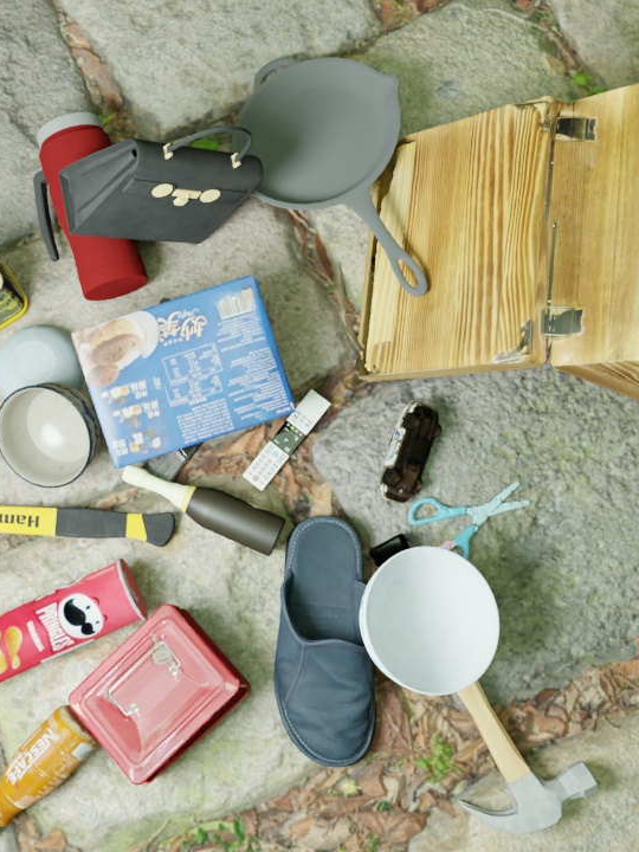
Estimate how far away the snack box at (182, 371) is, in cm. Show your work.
Opposite edges: (93, 401), (275, 342)
Actual size parallel to the image plane ≈ 20.7 cm
Size in pixels = sqrt((275 - 93)^2 + (401 - 342)^2) = 191 px
Focal length ≈ 1090 px
Distance from the camera = focal length * actual size / size in pixels = 1090 * 20.7 / 191 = 118.1 cm
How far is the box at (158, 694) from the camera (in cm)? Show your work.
Opposite edges: (99, 744), (213, 643)
Actual size parallel to the image plane ≈ 16.2 cm
Size in pixels = sqrt((213 - 99)^2 + (744 - 643)^2) = 152 px
Distance from the camera = focal length * actual size / size in pixels = 1090 * 16.2 / 152 = 116.2 cm
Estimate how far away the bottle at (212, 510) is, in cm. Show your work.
Opposite edges: (122, 469), (278, 538)
Actual size parallel to the image plane ≈ 18.7 cm
Size in pixels = sqrt((278 - 122)^2 + (538 - 469)^2) = 171 px
Distance from the camera = focal length * actual size / size in pixels = 1090 * 18.7 / 171 = 119.2 cm
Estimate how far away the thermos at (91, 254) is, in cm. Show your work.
Opposite edges: (59, 116), (108, 299)
Actual size parallel to the image plane ≈ 21.5 cm
Size in pixels = sqrt((108 - 59)^2 + (299 - 116)^2) = 189 px
Distance from the camera = focal length * actual size / size in pixels = 1090 * 21.5 / 189 = 124.0 cm
